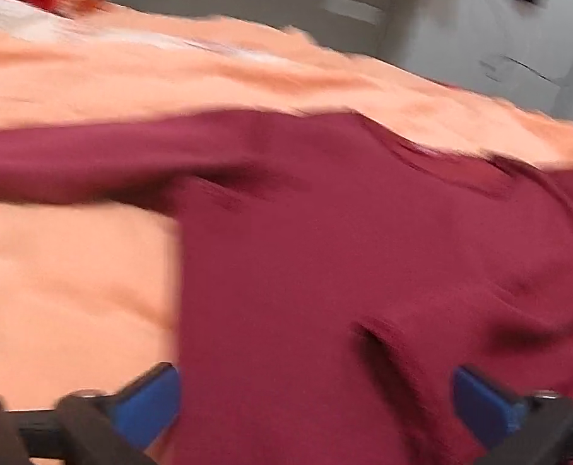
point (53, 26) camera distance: 29.1 in.
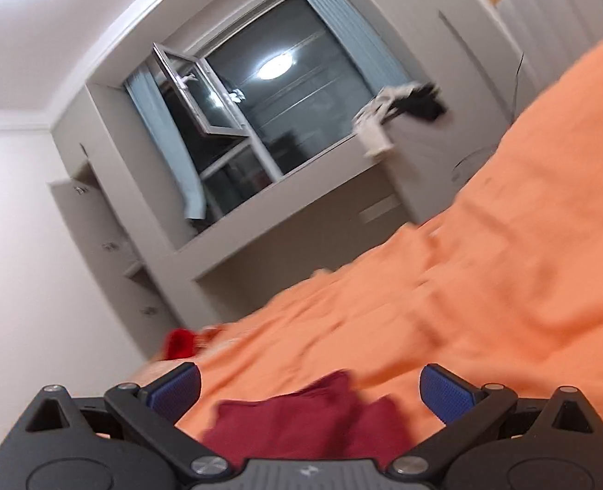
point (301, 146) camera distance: 103.8 in.
